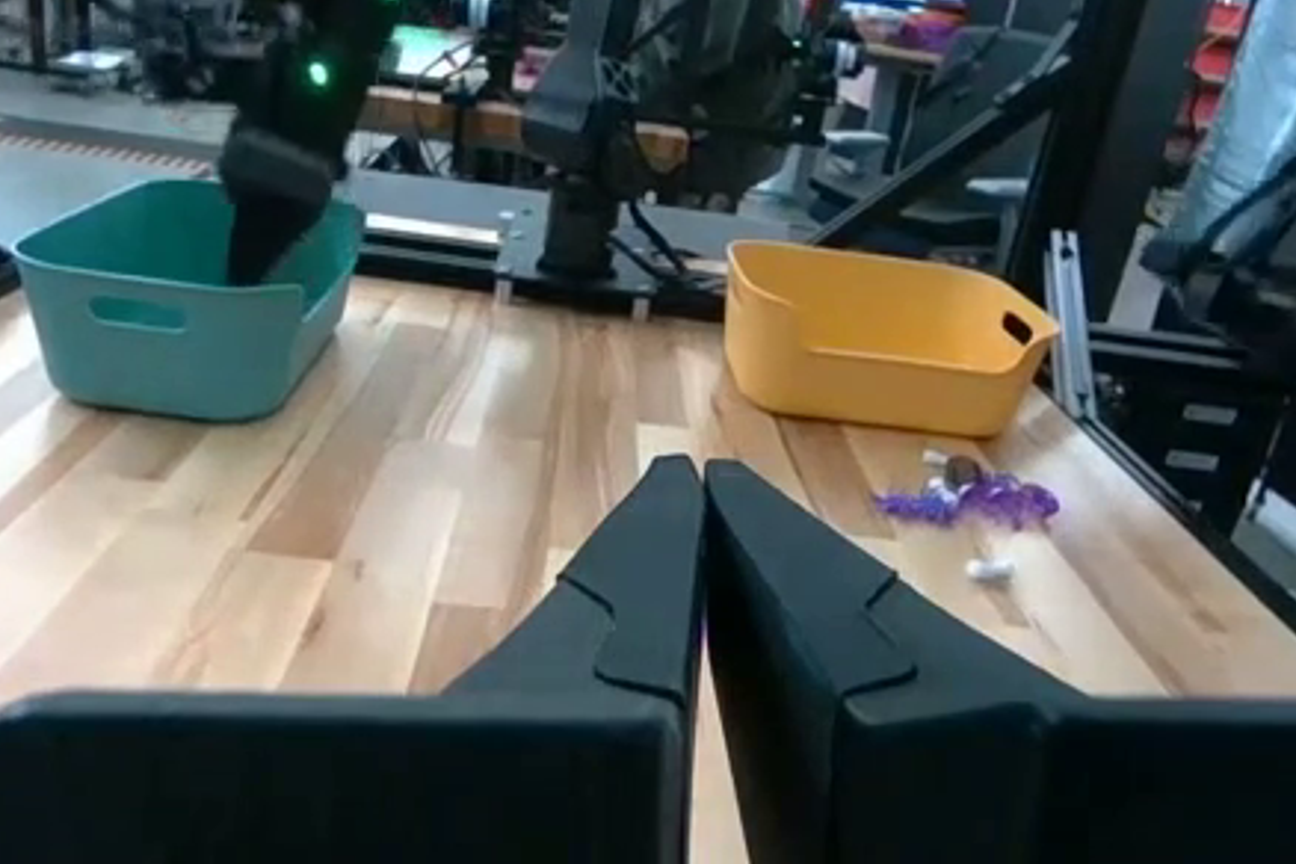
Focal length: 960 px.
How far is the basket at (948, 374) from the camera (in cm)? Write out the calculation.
True span ~ 20.0 cm
Edges: (726, 321), (1040, 360)
Span in the image = sqrt((1040 - 726)**2 + (360 - 321)**2) = 316 px
Distance = focal length * true span / span in the image = 960 * 20.0 / 316 = 60.8 cm
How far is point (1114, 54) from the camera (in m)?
0.70
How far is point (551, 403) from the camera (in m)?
0.59
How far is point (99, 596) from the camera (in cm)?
36.8
